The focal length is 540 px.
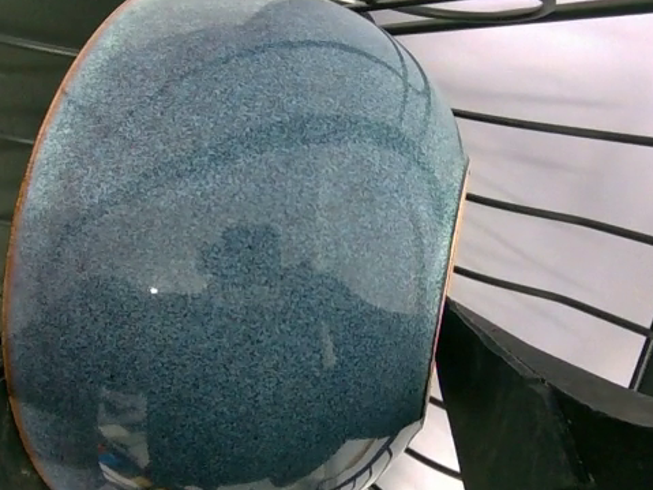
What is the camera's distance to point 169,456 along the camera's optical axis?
0.090 meters

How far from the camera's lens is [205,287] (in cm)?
8.7

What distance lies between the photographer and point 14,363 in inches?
3.33

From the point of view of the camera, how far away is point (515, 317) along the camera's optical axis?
0.286 metres

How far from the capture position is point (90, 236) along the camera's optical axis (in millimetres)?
83

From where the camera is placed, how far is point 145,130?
85 millimetres

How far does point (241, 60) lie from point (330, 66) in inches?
0.66

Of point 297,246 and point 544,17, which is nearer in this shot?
point 297,246

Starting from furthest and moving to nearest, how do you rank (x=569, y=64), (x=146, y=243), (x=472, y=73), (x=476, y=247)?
(x=476, y=247) > (x=472, y=73) > (x=569, y=64) > (x=146, y=243)

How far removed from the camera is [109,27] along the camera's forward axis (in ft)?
0.303

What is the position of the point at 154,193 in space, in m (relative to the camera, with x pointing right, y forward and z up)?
(-0.028, 0.085, 0.008)

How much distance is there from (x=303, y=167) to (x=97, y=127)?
0.034 m

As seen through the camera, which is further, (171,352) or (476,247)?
(476,247)

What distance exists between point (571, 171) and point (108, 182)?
213mm

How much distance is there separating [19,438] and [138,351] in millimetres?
30

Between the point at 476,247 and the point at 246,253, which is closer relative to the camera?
the point at 246,253

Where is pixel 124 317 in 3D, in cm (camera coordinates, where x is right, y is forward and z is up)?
(-3.2, 8.4, -1.2)

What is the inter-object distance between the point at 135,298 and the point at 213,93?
3.6 cm

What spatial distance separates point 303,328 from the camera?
9.3 centimetres

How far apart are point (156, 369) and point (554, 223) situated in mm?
219

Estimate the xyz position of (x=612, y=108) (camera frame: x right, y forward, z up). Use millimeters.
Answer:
(114, 219, 54)

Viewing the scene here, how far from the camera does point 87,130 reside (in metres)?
0.084

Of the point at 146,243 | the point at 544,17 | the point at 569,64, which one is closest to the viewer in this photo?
the point at 146,243
